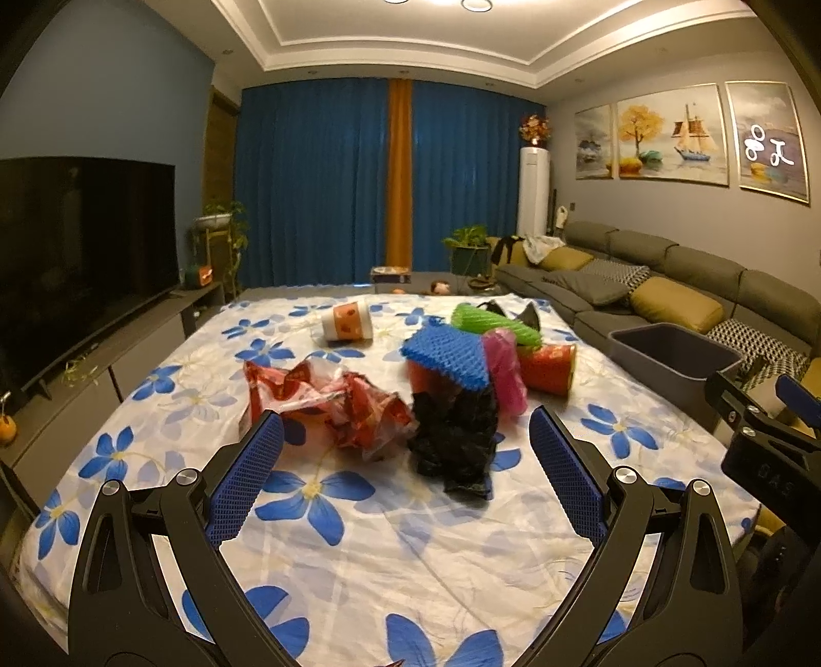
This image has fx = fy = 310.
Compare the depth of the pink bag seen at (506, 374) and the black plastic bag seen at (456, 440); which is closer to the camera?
The black plastic bag
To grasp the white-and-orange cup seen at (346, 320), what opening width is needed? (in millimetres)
~79mm
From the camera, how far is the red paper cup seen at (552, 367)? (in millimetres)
~362mm
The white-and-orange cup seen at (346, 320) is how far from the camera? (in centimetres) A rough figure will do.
~50cm
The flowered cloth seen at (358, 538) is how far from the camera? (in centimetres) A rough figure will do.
~19cm
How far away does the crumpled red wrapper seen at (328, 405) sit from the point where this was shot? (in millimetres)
~280mm
